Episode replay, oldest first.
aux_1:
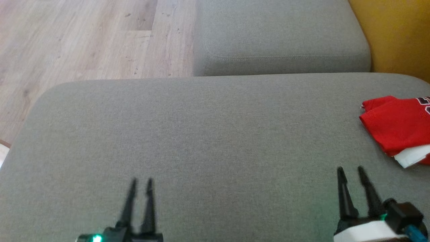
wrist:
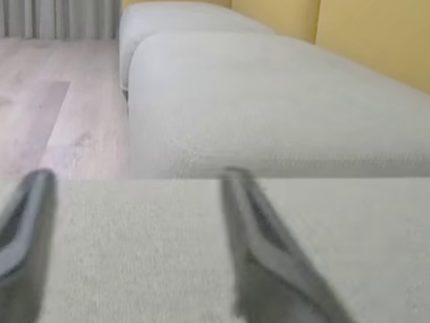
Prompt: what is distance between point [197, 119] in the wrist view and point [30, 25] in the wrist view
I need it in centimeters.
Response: 317.1 cm

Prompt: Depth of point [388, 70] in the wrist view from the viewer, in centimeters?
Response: 128.6 cm

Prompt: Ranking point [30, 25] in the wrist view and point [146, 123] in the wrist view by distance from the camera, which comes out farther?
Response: Point [30, 25] in the wrist view

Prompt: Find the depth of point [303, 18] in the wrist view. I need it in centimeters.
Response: 182.1 cm

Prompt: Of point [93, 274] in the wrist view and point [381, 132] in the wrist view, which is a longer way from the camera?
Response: Point [381, 132] in the wrist view

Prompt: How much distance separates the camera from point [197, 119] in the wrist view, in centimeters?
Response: 77.5 cm

